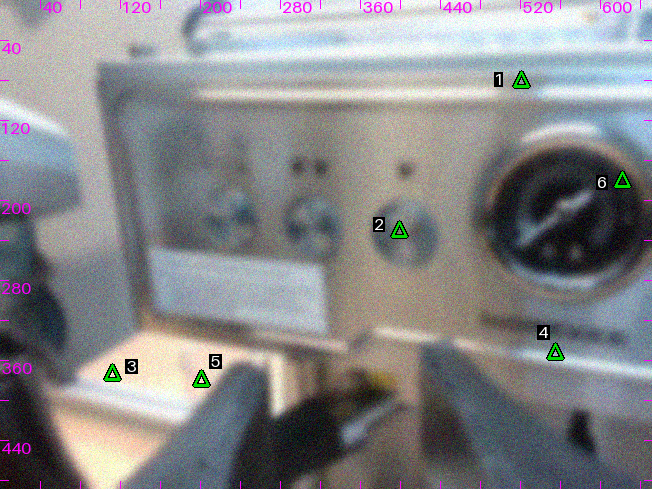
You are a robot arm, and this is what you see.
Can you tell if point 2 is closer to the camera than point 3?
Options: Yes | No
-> Yes
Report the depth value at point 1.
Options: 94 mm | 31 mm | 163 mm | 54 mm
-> 163 mm
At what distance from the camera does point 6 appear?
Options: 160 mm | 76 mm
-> 160 mm
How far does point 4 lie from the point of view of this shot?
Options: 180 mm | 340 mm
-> 180 mm
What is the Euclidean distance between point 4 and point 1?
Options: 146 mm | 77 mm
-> 77 mm
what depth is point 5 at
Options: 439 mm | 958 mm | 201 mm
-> 439 mm
